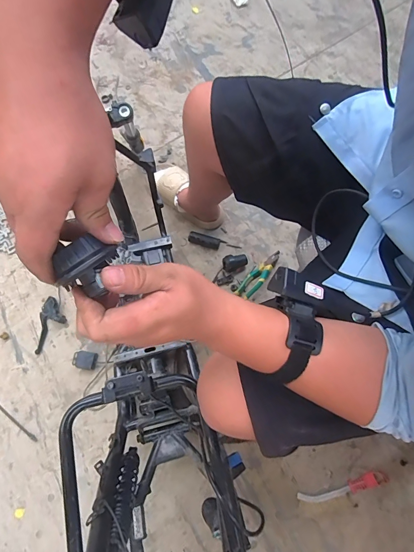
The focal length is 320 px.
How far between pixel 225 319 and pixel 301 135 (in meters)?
0.323

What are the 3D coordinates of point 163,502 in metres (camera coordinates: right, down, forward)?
(-0.114, 0.587, 0.825)

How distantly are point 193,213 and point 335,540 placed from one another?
3.134ft

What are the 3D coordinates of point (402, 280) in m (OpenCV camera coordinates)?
(0.244, 0.006, 0.397)

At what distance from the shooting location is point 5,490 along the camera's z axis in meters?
0.847

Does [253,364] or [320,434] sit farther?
[320,434]

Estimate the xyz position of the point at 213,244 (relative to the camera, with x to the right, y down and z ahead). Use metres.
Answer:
(0.021, -0.098, 0.988)

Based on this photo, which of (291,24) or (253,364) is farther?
(291,24)

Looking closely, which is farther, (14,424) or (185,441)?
(14,424)

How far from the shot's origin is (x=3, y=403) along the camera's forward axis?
35.71 inches

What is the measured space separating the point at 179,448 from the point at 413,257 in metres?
0.630

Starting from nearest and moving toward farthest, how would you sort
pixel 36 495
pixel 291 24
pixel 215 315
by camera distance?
pixel 215 315
pixel 36 495
pixel 291 24

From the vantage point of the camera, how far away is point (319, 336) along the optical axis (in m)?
0.310

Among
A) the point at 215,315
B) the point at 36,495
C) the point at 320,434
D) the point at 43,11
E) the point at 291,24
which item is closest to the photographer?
the point at 43,11

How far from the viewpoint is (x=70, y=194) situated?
197mm

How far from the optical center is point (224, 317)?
0.299 m

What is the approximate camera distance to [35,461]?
861mm

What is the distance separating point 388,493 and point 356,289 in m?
0.698

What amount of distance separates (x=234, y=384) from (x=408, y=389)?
17.5 centimetres

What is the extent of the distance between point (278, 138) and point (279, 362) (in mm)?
340

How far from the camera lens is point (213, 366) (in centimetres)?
40.3

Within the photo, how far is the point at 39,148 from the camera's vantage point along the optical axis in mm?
181

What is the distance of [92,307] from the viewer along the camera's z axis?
24.3cm
